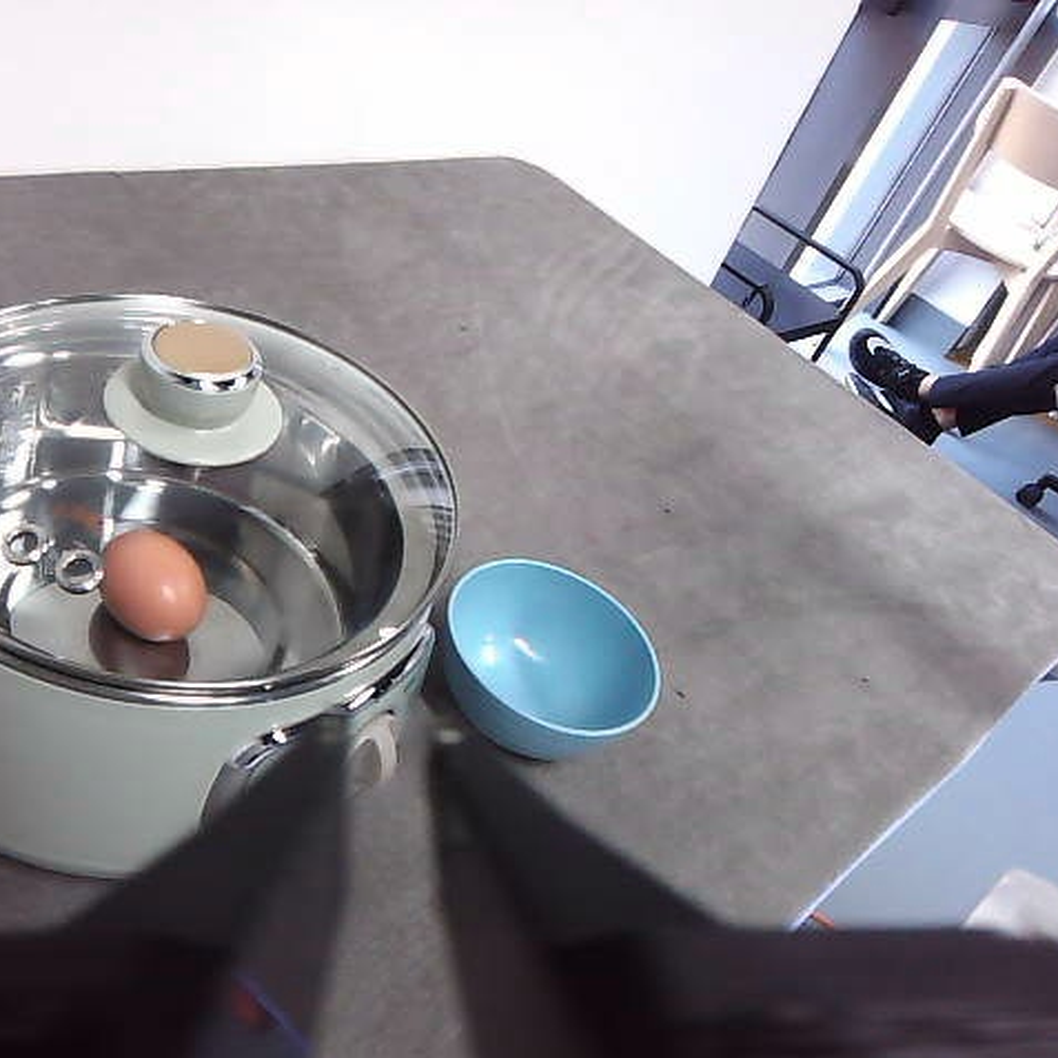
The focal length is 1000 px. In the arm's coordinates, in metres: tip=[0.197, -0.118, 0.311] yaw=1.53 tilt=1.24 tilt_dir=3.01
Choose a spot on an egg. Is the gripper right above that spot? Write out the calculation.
Egg: at (154, 584)
Going straight down, the gripper lands: below the picture
Offset right in the picture ≈ -0.049 m
Offset up in the picture ≈ 0.239 m
Picture right, in the arm's axes = (cos(yaw), sin(yaw)) = (cos(1.53), sin(1.53)) = (0.041, 0.999)
Picture up, in the arm's axes = (-sin(yaw), cos(yaw)) = (-0.999, 0.041)
Move = offset right × picture right + offset up × picture up = -0.049 × (0.041, 0.999) + 0.239 × (-0.999, 0.041) = (-0.241, -0.039) m
Goal = tip + move = (0.197, -0.118) + (-0.241, -0.039) = (-0.044, -0.157) m
Length of the move = √((-0.241)² + (-0.039)²) = 0.244 m
Lined up (within 0.02 m)? 0.244 ≥ 0.02, so no
